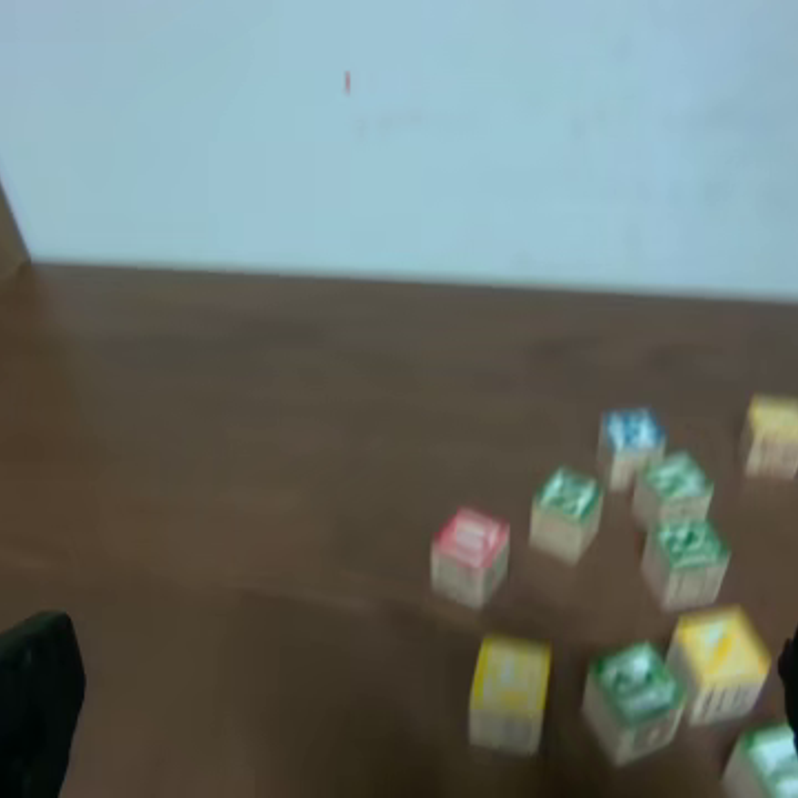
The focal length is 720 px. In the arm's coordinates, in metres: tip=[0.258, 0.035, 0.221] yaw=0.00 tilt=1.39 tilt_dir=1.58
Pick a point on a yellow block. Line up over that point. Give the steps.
Yellow block: at (506, 688)
Spot straight below the gripper: below the image
Offset right in the image: about 0.029 m
Offset up in the image: about 0.113 m
Image right, in the arm's axes = (cos(yaw), sin(yaw)) = (cos(0.00), sin(0.00)) = (1.000, 0.000)
Image up, in the arm's axes = (-sin(yaw), cos(yaw)) = (0.000, 1.000)
Move = offset right * image right + offset up * image up = 0.029 * (1.000, 0.000) + 0.113 * (0.000, 1.000) = (0.029, 0.113) m
Goal = tip + move = (0.258, 0.035) + (0.029, 0.113) = (0.287, 0.148) m
Distance to move = sqrt(0.029^2 + 0.113^2) = 0.117 m
Lined up to begin with (within 0.02 m)? 0.117 >= 0.02, so no
